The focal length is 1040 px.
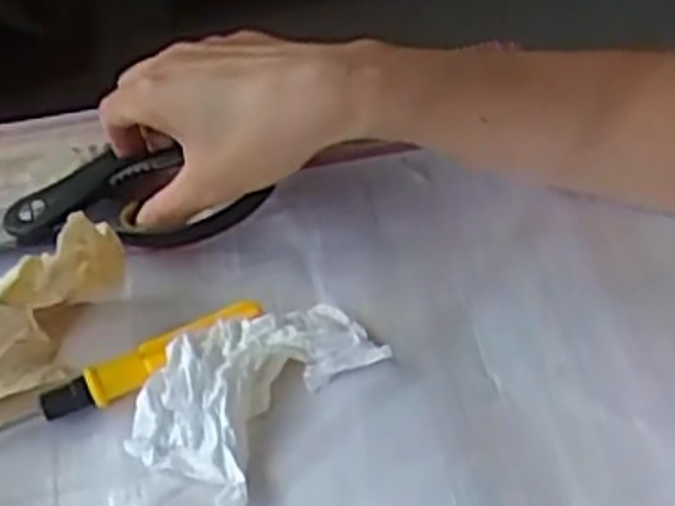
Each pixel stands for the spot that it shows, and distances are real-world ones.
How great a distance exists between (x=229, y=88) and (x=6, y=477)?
19.1 centimetres

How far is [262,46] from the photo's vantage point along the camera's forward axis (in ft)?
1.57

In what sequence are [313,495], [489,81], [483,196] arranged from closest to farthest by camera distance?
[313,495] → [489,81] → [483,196]

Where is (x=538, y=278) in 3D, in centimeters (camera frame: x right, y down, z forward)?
(9.3, 1.2, 47.9)

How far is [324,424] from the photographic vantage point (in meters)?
0.44

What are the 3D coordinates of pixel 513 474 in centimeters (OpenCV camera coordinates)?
(7.0, 8.8, 41.2)

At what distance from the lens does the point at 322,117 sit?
44.8 centimetres

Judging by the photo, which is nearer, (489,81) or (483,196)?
(489,81)

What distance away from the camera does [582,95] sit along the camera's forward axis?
478mm

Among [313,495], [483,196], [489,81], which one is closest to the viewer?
[313,495]

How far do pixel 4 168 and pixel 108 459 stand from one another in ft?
0.69

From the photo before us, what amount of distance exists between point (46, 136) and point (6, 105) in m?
1.51

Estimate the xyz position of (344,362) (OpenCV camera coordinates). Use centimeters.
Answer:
(0.3, 4.7, 44.6)

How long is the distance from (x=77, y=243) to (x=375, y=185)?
158 mm

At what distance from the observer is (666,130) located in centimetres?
48.7

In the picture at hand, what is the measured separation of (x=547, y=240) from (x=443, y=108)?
0.277 feet

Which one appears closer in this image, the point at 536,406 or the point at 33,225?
the point at 536,406

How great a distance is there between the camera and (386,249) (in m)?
0.51

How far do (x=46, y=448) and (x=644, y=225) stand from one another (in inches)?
11.46

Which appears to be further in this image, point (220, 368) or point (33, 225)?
point (33, 225)

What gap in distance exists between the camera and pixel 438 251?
0.51 metres

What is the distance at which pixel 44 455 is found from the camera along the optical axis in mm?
443

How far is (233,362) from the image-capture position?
0.44 m
